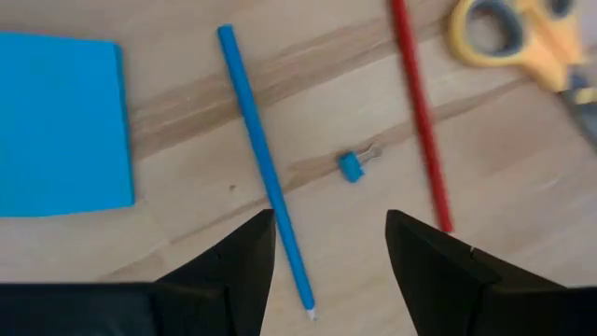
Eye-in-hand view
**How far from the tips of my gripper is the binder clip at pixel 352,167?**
roughly 6.2 centimetres

